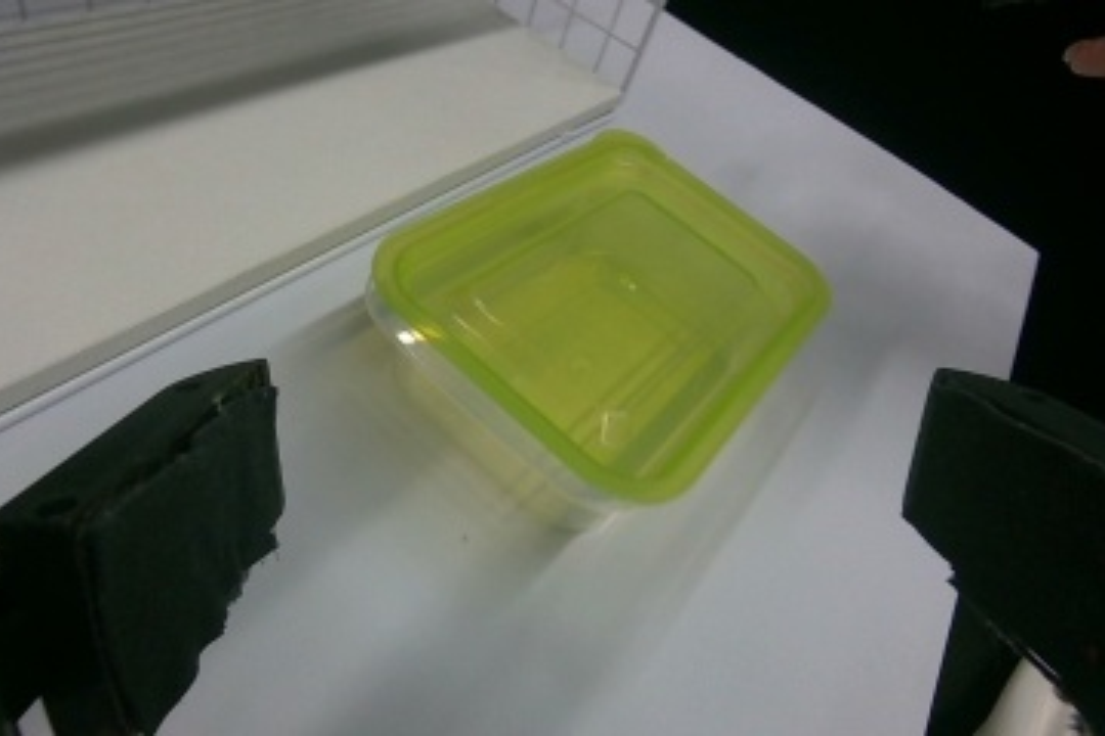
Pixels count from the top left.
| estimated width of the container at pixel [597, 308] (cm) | 11.1 |
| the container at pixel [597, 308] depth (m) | 0.277 |
